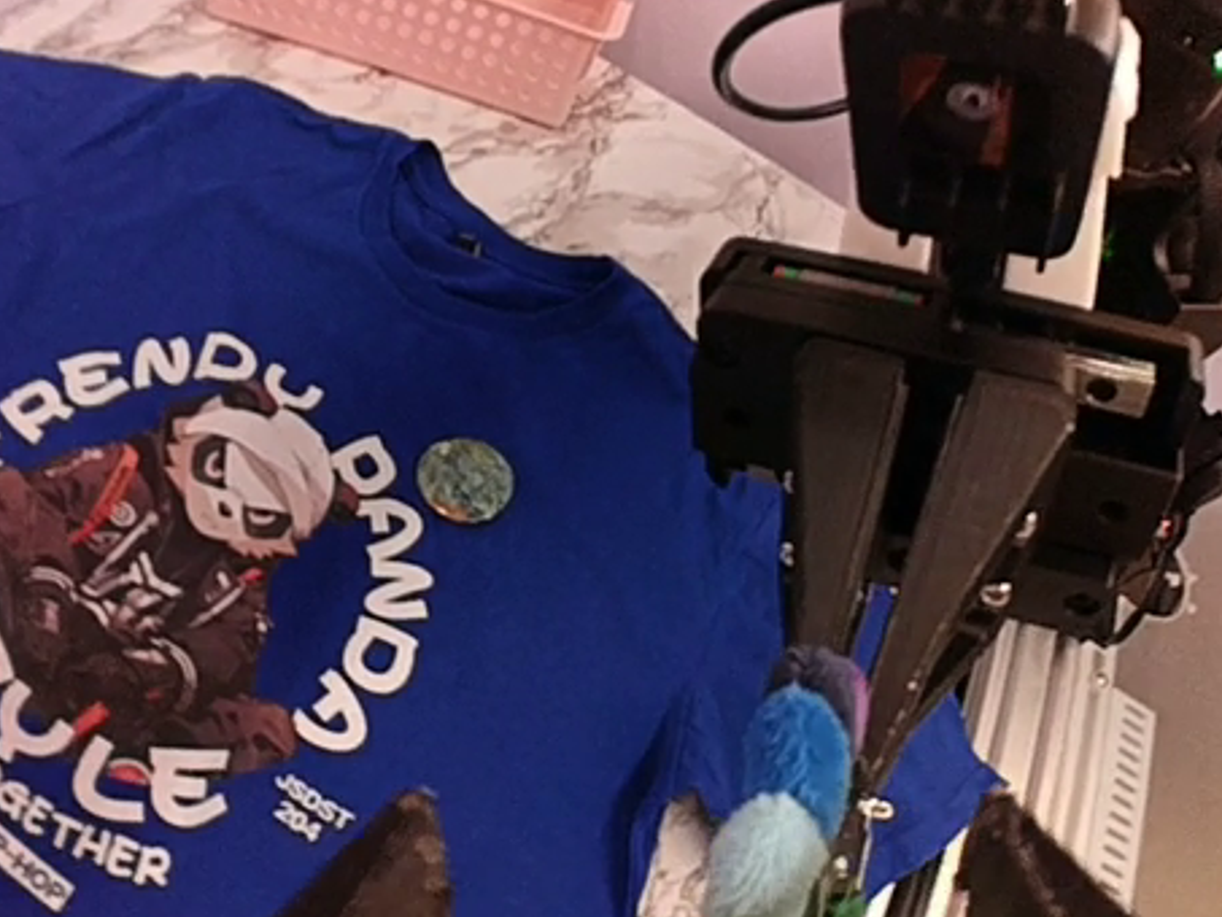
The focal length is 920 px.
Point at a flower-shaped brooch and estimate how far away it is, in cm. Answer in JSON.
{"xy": [759, 848], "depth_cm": 8.4}
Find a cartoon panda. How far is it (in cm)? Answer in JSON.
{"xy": [147, 548], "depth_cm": 32.1}
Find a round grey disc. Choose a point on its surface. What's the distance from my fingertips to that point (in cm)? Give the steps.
Where the fingertips would meet: at (704, 846), depth ≈ 9.3 cm
Round grey disc: at (468, 478), depth ≈ 40.1 cm
Forward = object depth - fingertip depth = 40.1 - 9.3 = 30.8 cm
Right of the fingertips ≈ -10.5 cm
Down from the fingertips ≈ -0.4 cm
Distance = sqrt(forward^2 + right^2 + down^2) = sqrt(30.8^2 + (-10.5)^2 + (-0.4)^2) = 32.5 cm
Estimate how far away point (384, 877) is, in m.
0.078
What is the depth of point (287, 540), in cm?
34.5
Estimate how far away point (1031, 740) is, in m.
0.455
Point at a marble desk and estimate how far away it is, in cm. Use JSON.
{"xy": [659, 187], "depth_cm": 60.8}
